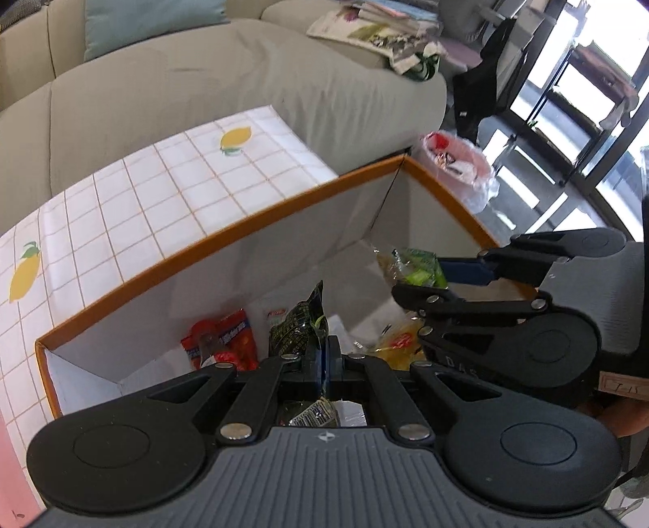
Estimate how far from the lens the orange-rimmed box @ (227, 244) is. about 17.3 centimeters
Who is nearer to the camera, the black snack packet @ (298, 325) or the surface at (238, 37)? the black snack packet @ (298, 325)
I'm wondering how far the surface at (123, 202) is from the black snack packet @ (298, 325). about 29.6 centimeters
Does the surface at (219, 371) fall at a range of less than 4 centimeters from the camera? nope
